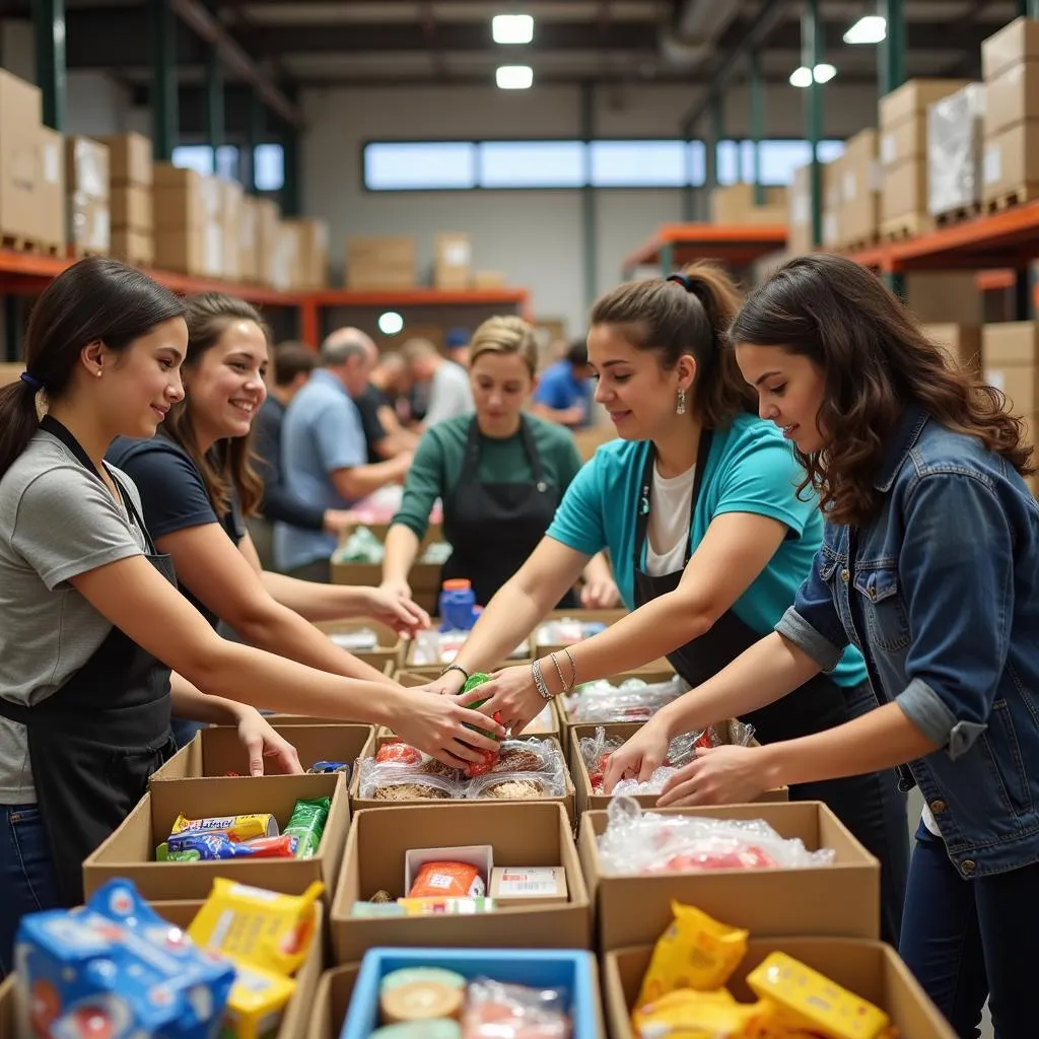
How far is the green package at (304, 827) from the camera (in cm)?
180.6
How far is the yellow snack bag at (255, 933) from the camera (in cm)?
135.2
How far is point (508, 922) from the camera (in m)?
1.710
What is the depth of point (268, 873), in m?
1.678
